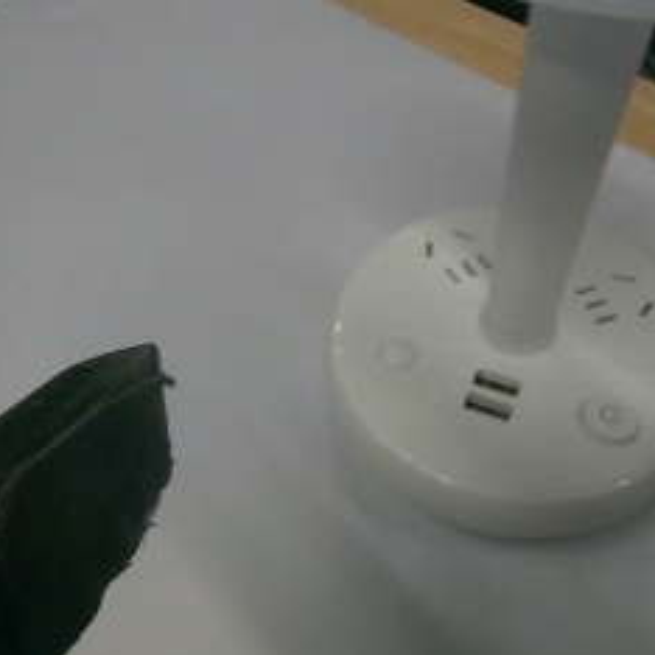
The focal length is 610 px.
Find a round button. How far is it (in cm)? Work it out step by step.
Location: (611, 421)
Edges: (583, 418), (639, 418)
Size in pixels = 639 - 583 = 56 px
Physical size ≈ 1.5 cm
Distance = focal length × physical size / size in pixels = 610 × 1.5 / 56 = 16.3 cm
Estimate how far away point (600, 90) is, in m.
0.12
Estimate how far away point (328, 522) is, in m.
0.18
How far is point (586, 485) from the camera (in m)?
0.16
